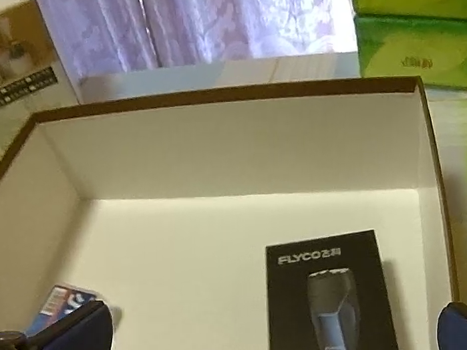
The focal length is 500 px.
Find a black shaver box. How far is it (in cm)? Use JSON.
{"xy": [334, 349], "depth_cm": 28.3}
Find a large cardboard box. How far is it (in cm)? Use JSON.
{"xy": [156, 204], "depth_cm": 46.2}
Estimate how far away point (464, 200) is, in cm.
40.2
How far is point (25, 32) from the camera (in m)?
0.50
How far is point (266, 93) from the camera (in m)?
0.37
